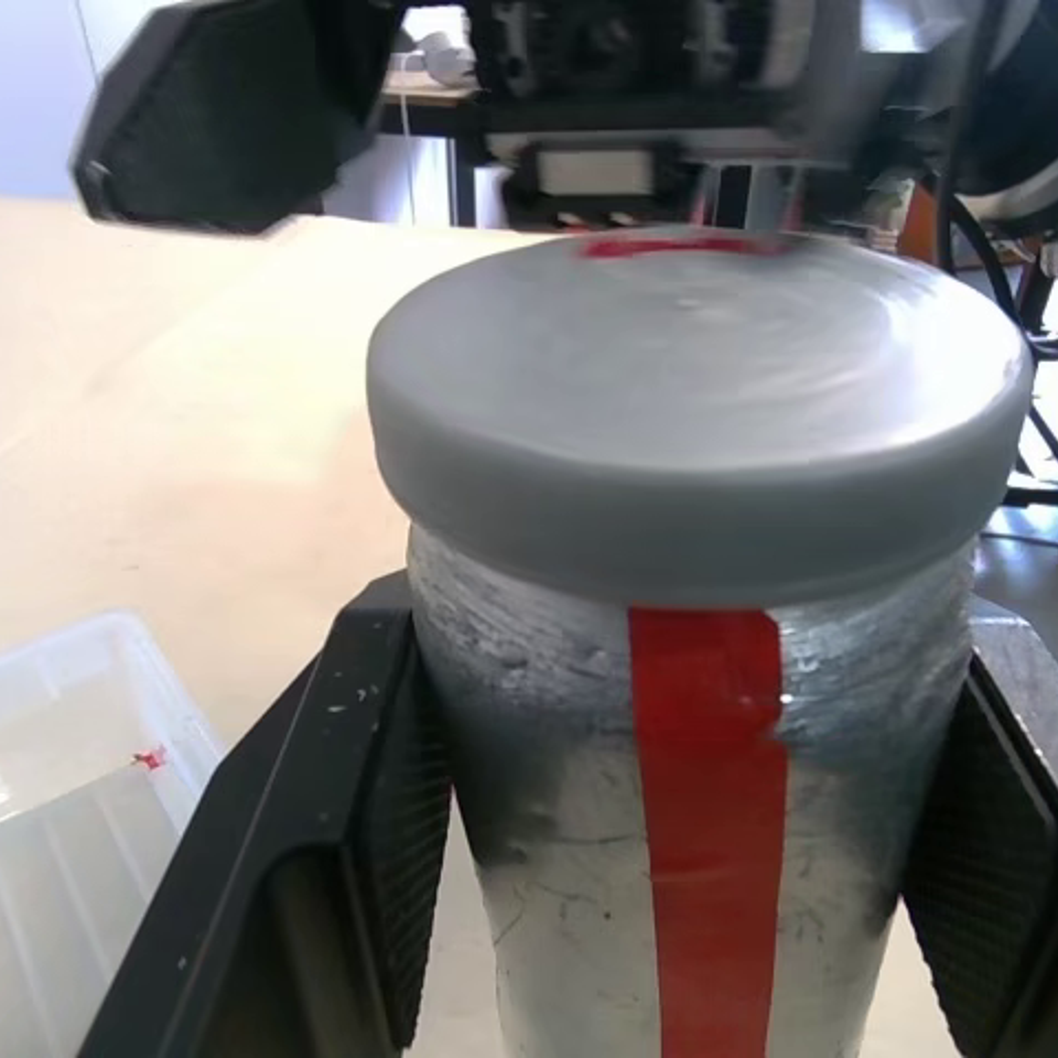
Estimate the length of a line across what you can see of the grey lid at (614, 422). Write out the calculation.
Real size ≈ 4.5 cm
Edge pixels: (373, 422), (1021, 422)
Size in the image = 1021 - 373 = 648 px
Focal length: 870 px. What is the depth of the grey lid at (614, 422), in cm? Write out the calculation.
Depth = focal length * real size / size in the image = 870 * 4.5 / 648 = 6.0 cm
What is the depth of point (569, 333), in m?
0.07
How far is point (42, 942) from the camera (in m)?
0.20
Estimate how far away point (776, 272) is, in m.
0.07
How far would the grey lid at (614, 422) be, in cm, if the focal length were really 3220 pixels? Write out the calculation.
Depth = focal length * real size / size in the image = 3220 * 4.5 / 648 = 22.4 cm
